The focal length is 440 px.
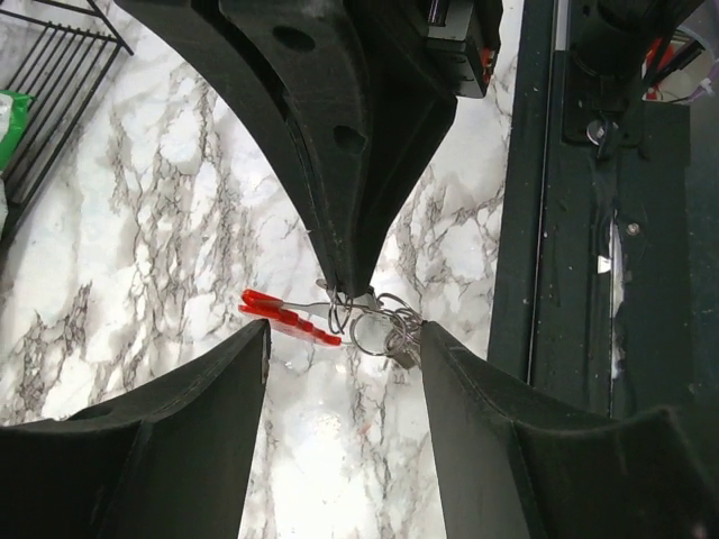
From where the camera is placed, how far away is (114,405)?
0.078 metres

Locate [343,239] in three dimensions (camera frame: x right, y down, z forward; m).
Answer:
(-0.006, -0.011, 0.143)

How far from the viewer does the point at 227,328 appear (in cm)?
39.5

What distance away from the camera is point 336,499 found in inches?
13.68

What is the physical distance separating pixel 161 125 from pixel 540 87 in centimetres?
39.7

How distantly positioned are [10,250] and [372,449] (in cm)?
40.7

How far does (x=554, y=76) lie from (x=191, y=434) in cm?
48.4

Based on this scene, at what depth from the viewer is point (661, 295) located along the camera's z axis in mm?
369

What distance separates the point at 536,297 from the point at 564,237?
6.2cm

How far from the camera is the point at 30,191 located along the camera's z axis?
1.455 ft

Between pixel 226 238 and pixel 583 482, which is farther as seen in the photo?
pixel 226 238

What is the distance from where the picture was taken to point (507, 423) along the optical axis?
0.066m

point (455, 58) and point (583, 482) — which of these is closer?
point (583, 482)

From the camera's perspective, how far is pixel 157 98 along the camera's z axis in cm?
47.7

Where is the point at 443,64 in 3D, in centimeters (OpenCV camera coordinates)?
(2.2, -5.8, 12.1)

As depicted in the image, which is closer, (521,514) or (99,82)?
(521,514)

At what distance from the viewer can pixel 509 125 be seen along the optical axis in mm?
430
